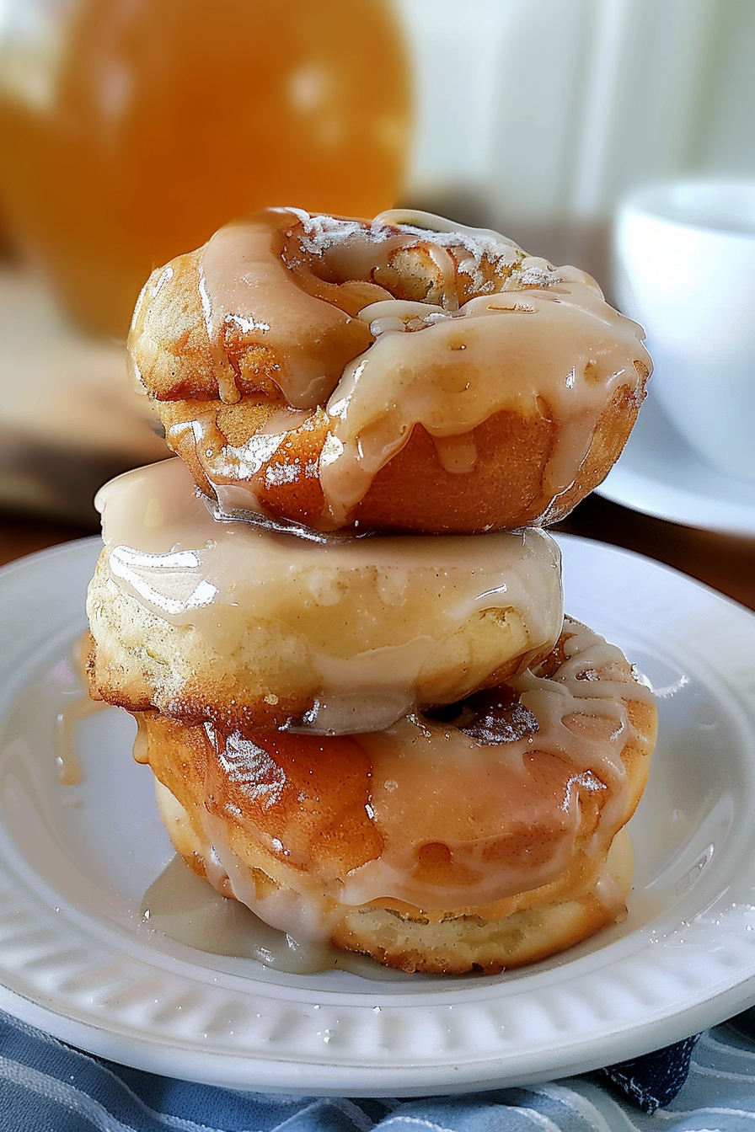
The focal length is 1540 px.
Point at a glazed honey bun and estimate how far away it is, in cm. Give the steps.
Location: (384, 371)
Edge pixels: (131, 344), (642, 398)
Span in the image = sqrt((642 - 131)^2 + (398 - 344)^2) = 514 px
Physical span ≈ 8.8 cm
Depth = focal length * physical span / span in the image = 1540 * 8.8 / 514 = 26.4 cm
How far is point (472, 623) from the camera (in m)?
0.266
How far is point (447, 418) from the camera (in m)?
0.253
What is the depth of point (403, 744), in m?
0.269
